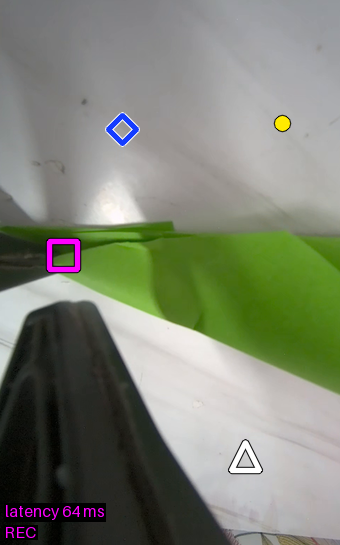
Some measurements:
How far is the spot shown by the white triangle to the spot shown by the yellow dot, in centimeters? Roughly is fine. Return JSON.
{"result_cm": 25}
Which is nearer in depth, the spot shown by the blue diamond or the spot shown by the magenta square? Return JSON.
{"result": "spot shown by the blue diamond"}
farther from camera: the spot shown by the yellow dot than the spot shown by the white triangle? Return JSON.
{"result": false}
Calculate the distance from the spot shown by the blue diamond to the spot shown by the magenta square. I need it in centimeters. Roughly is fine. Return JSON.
{"result_cm": 5}
